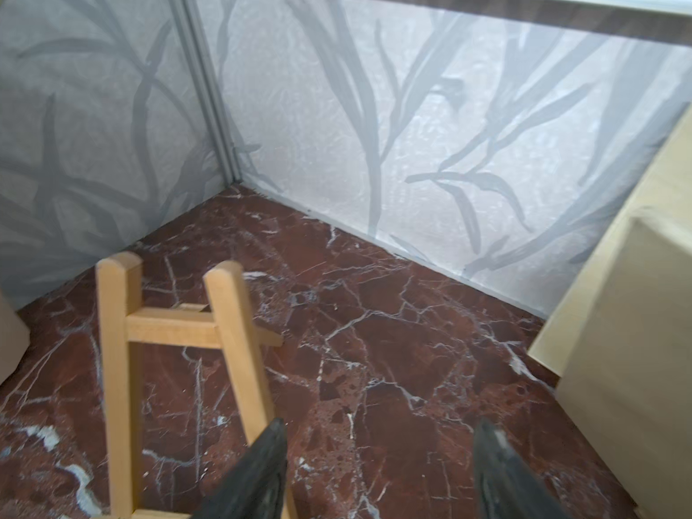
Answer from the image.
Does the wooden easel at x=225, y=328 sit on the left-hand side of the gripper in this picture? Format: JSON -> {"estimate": true}
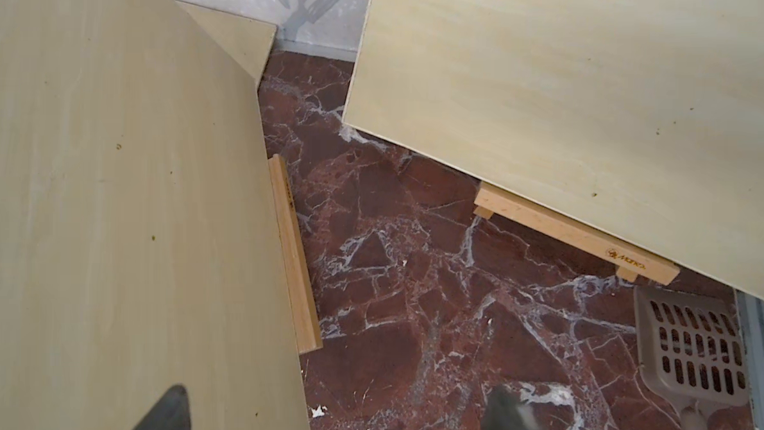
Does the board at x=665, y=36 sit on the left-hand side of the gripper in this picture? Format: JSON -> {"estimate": false}
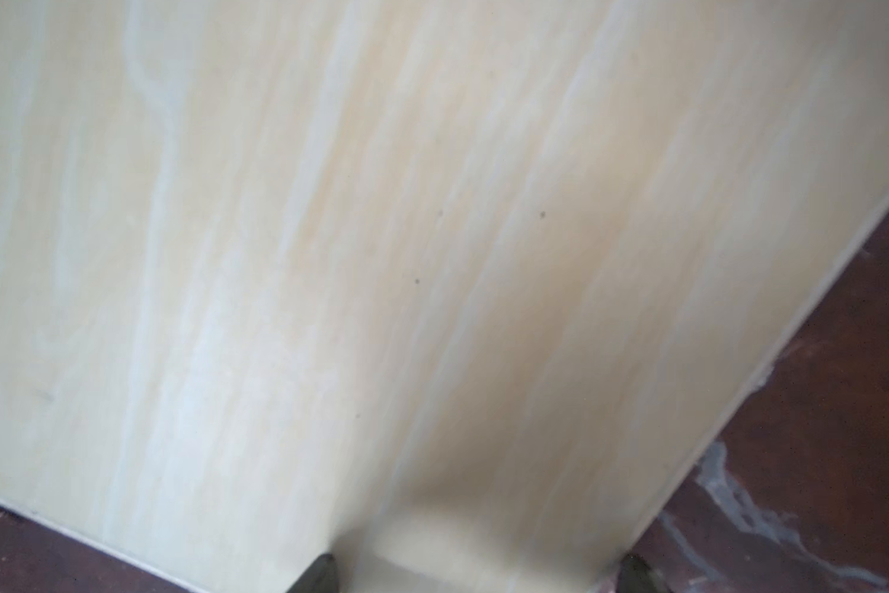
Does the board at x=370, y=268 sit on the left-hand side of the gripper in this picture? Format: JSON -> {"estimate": true}
